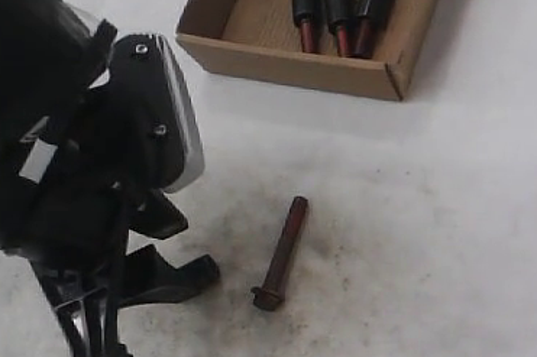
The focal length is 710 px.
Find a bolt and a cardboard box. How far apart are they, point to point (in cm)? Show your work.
Bolt: pixel (269, 295), depth: about 42.2 cm
Cardboard box: pixel (238, 29), depth: about 50.8 cm
Offset in the image plane: about 19.0 cm
Depth offset = 50.8 - 42.2 = 8.6 cm
Distance = sqrt(offset in the image plane^2 + depth offset^2) = sqrt(19.0^2 + 8.6^2) = 20.9 cm
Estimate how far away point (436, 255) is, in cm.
41.6
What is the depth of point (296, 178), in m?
0.460
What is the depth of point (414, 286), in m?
0.414
